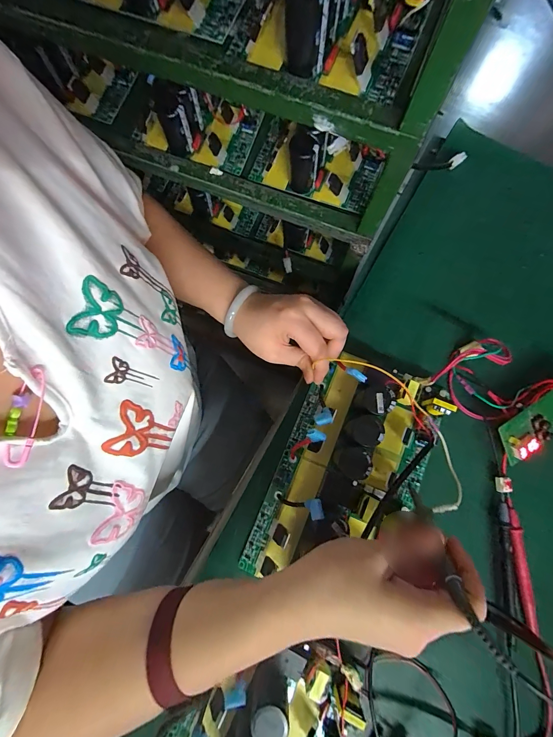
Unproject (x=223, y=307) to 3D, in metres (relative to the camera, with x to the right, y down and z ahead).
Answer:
(-0.057, -0.066, 0.352)

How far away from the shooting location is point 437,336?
365mm

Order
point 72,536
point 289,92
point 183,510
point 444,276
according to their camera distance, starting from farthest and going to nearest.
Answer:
1. point 183,510
2. point 444,276
3. point 289,92
4. point 72,536

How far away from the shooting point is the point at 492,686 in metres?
0.305

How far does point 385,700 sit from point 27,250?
452mm

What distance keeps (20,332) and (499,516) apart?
416mm

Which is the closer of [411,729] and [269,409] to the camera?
[411,729]

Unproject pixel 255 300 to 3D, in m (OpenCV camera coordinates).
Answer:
(-0.022, -0.070, 0.339)

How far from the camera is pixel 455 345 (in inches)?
14.17

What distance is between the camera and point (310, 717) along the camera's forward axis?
0.944 feet

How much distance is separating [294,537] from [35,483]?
22.2 centimetres

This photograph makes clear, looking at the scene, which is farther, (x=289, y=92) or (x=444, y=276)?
(x=444, y=276)

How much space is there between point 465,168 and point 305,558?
1.553 ft

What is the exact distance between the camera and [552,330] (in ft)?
1.217

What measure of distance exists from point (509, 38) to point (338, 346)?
2146 millimetres

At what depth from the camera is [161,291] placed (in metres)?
0.280

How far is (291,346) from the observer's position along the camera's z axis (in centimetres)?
33.4

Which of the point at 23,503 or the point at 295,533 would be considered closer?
the point at 23,503

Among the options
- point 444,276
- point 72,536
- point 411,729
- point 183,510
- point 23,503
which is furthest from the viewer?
point 183,510

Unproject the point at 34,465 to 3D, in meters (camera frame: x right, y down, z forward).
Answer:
(-0.148, 0.059, 0.200)

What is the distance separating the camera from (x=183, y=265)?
1.173ft

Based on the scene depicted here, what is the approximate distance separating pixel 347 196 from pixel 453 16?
0.617 feet

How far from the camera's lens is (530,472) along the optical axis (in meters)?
0.404
